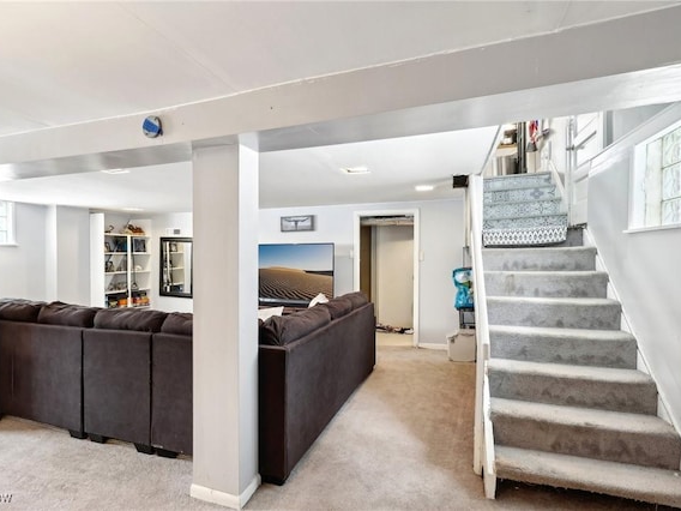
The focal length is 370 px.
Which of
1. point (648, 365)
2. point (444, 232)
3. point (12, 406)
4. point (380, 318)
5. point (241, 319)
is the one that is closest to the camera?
point (241, 319)

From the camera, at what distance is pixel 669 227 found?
6.87 feet

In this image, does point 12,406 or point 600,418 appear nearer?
point 600,418

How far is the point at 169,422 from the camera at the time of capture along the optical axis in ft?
7.48

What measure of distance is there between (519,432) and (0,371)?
3.75 metres

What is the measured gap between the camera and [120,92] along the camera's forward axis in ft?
5.32

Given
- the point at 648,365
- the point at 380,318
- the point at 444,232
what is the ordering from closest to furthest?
the point at 648,365, the point at 444,232, the point at 380,318

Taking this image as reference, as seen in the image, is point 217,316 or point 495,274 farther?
point 495,274

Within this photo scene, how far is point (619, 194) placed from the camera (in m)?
2.74

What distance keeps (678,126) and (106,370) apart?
380cm

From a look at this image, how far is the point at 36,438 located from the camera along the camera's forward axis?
8.25 ft

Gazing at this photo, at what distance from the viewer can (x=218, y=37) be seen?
1207mm

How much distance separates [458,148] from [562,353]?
1571 mm

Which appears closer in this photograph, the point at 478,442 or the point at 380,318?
the point at 478,442

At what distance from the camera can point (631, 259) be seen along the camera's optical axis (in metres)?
2.55

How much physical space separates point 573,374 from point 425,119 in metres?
1.88

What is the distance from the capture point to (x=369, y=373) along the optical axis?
157 inches

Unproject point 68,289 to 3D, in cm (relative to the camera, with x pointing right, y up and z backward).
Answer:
(-412, -52, -545)

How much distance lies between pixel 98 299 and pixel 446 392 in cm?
558

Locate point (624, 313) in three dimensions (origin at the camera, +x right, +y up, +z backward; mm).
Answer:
(1964, -404, -2628)

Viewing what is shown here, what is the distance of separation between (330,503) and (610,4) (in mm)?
2327

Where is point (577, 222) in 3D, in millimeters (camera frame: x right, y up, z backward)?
(2244, 312, -3581)

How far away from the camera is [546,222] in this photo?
356 centimetres
